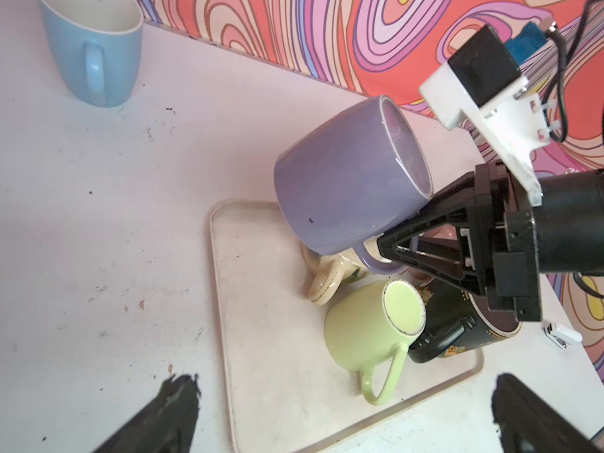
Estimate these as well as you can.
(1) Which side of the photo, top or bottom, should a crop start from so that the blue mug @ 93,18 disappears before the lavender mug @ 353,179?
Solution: top
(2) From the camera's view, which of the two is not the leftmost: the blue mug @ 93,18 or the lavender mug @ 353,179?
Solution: the lavender mug
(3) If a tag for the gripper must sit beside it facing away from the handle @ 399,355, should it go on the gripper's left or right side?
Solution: left
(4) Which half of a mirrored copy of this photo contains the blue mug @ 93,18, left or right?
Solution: right
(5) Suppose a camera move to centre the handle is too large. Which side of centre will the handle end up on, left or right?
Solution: left
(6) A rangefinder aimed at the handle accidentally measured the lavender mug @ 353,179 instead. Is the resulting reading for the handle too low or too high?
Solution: too low
